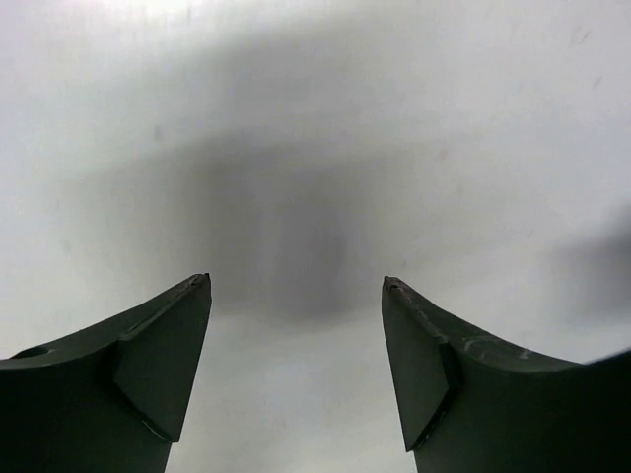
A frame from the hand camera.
As for the point at 93,332 and the point at 66,295, the farther away is the point at 66,295.
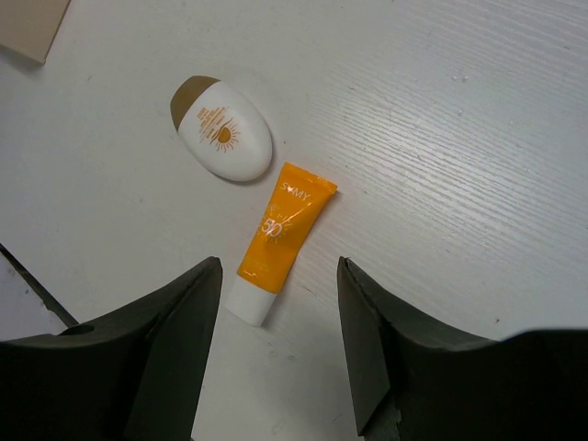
As for the point at 322,118 and the point at 94,296, the farther away is the point at 94,296.
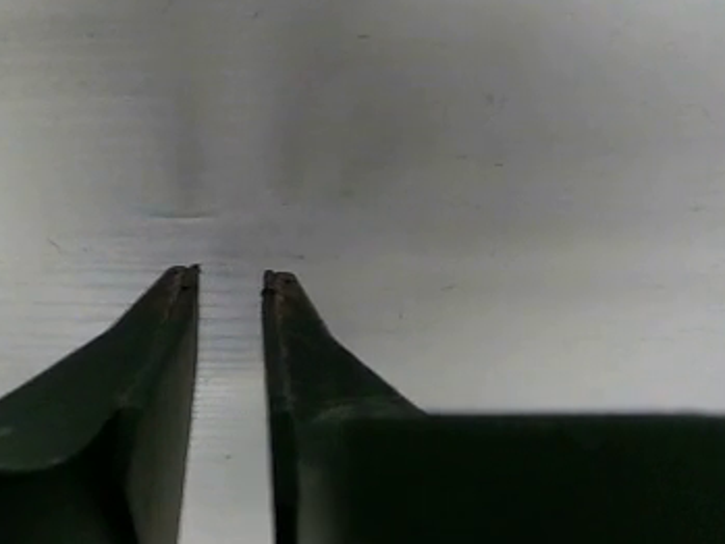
As for the point at 300,235 and the point at 352,339, the farther away is the point at 352,339.
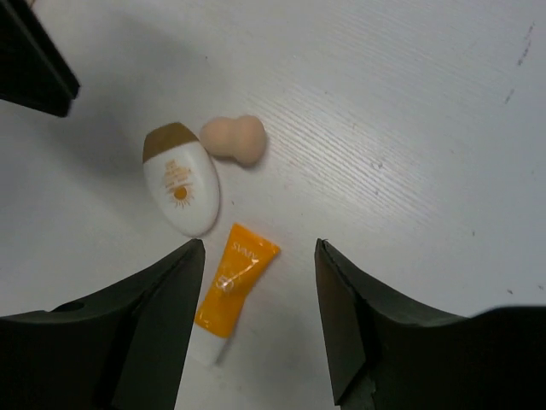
As for the point at 473,390 and the point at 377,54, the farther away is the point at 377,54.
